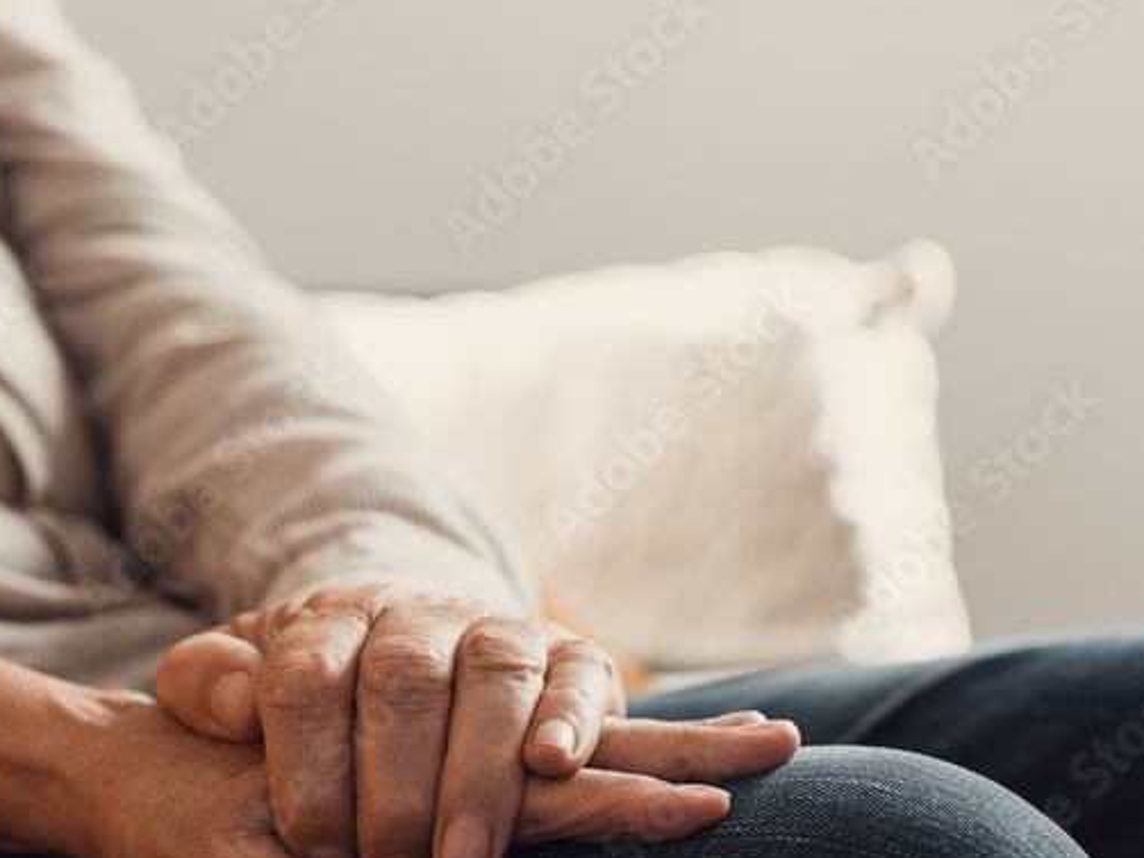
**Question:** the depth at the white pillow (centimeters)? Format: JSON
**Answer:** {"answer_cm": 77.6}

